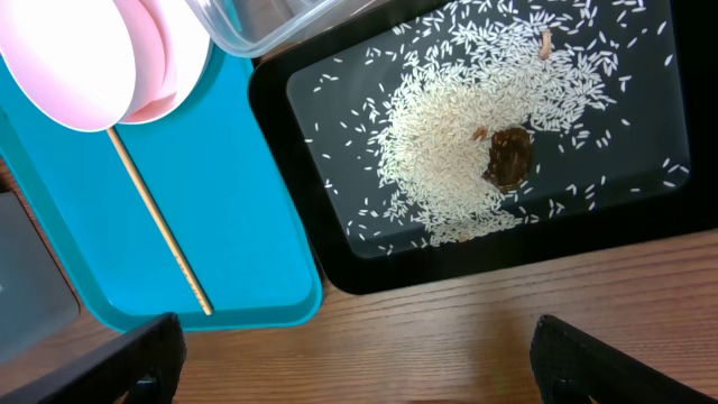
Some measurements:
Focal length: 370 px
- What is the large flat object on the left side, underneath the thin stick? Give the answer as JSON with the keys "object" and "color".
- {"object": "tray", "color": "blue"}
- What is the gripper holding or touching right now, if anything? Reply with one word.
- Nothing
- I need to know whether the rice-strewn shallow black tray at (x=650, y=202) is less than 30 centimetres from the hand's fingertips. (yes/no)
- yes
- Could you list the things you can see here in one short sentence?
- I can see a black tray with white rice-like grains and a dark brown object, a blue tray, pink and white rounded dishes, a thin wooden stick, a clear plastic container, a grey object and two dark gripper fingers on a wooden surface.
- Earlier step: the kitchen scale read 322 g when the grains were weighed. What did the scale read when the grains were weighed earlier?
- It read 322 g.
